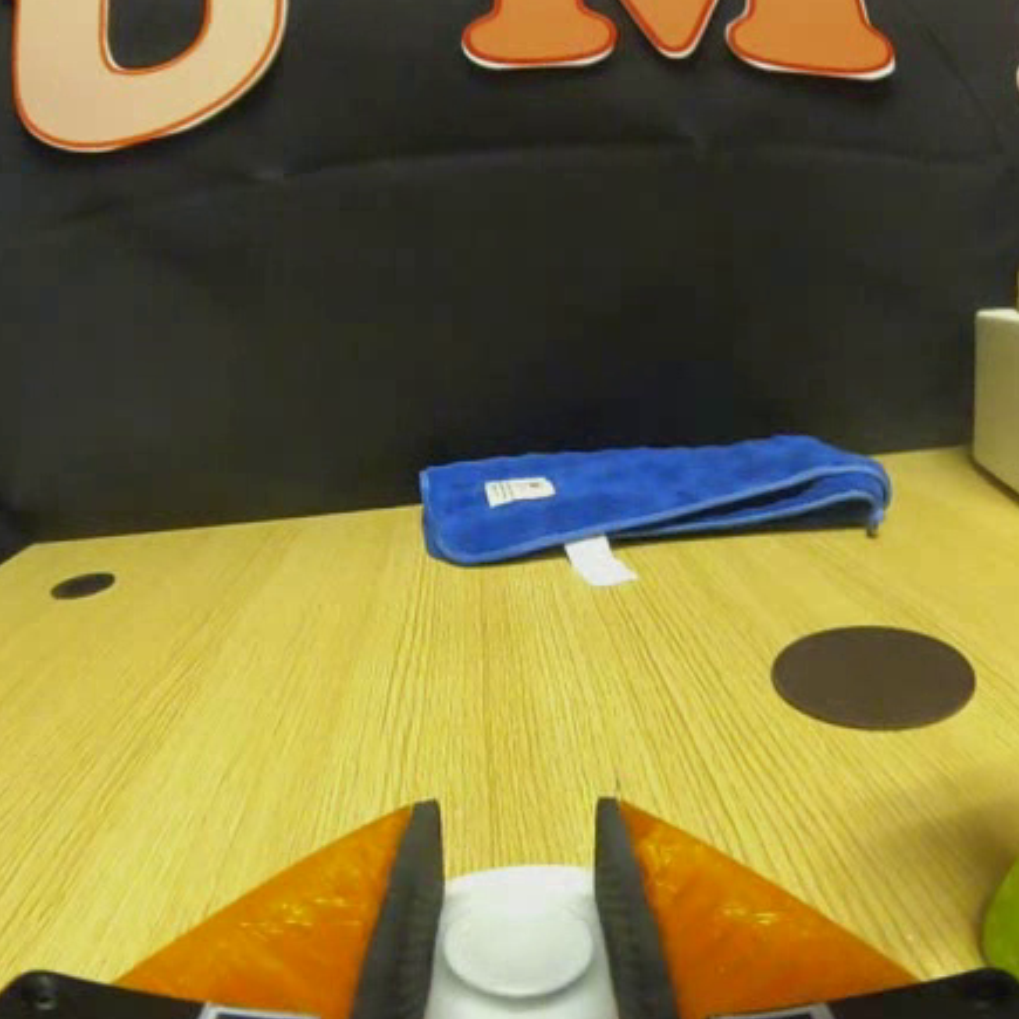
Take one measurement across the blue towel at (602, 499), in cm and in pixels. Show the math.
Actual size ≈ 34.2 cm
Edges: (425, 516), (885, 474)
Apparent size = √((885 − 425)² + (516 − 474)²) = 462 px
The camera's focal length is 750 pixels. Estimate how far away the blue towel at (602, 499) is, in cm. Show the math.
Depth = focal length × actual size ÷ apparent size = 750 × 34.2 ÷ 462 = 55.5 cm
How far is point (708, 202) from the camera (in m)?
0.52
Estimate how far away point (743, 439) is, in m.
0.61
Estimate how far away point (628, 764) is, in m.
0.27
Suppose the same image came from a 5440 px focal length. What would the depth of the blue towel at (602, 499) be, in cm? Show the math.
Depth = focal length × actual size ÷ apparent size = 5440 × 34.2 ÷ 462 = 402.7 cm
